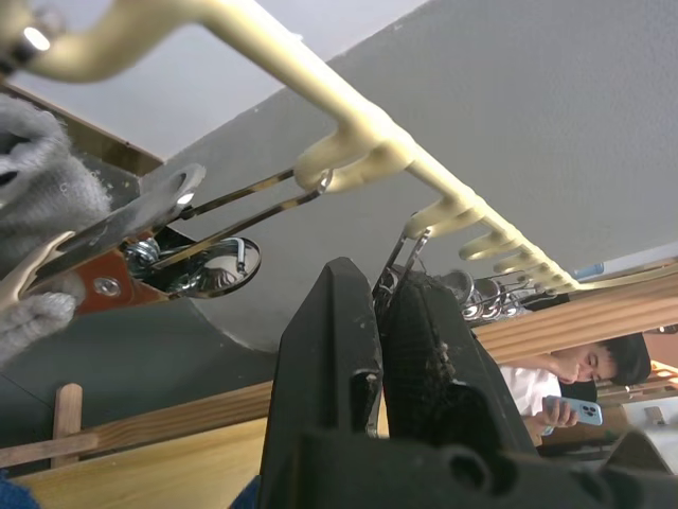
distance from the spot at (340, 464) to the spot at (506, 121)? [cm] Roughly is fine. 67 centimetres
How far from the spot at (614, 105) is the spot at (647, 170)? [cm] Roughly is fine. 10 centimetres
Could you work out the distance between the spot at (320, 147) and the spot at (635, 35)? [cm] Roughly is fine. 61 centimetres
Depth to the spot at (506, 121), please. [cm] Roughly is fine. 62 centimetres
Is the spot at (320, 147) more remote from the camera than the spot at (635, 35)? no
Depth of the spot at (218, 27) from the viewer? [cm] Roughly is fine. 7 centimetres
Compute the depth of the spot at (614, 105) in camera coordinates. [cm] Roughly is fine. 54 centimetres
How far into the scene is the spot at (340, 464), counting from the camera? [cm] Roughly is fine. 5 centimetres
